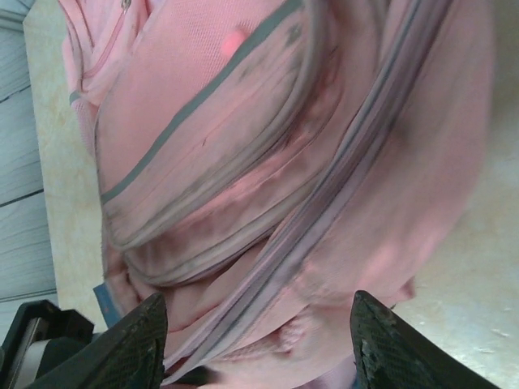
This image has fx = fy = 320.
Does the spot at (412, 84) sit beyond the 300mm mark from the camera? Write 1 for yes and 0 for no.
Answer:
0
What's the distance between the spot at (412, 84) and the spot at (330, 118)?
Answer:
41mm
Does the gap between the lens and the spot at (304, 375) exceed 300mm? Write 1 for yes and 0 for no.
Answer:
0
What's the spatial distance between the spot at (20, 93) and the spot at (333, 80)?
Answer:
769mm
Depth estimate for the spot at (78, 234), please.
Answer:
539mm
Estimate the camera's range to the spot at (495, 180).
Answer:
146mm
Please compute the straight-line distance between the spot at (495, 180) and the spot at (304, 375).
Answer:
146mm
